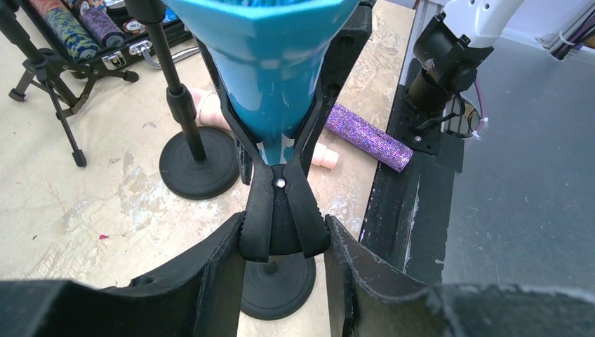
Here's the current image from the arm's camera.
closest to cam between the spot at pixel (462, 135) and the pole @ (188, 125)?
pole @ (188, 125)

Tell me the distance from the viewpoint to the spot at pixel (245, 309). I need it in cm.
33.4

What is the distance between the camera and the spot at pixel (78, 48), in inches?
17.0

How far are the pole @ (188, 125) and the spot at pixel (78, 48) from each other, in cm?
26.1

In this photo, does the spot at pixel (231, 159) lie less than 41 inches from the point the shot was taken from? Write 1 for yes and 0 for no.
1

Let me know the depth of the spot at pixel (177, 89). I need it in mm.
284

